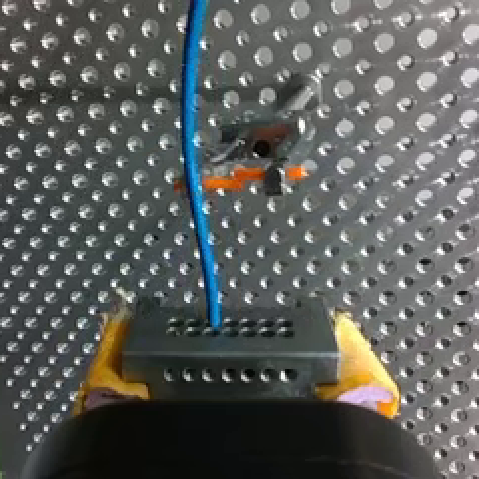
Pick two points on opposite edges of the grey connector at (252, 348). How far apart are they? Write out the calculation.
Actual size: about 4.0 cm
Opposite edges: (122, 348), (336, 348)
Size in pixels = 336 - 122 = 214 px
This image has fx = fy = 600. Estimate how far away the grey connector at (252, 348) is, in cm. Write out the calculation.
Depth = focal length * actual size / size in pixels = 600 * 4.0 / 214 = 11.2 cm
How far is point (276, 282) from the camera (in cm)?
36.2
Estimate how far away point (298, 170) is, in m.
0.17
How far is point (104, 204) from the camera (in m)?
0.37
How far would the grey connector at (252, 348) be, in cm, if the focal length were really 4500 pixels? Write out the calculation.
Depth = focal length * actual size / size in pixels = 4500 * 4.0 / 214 = 84.1 cm
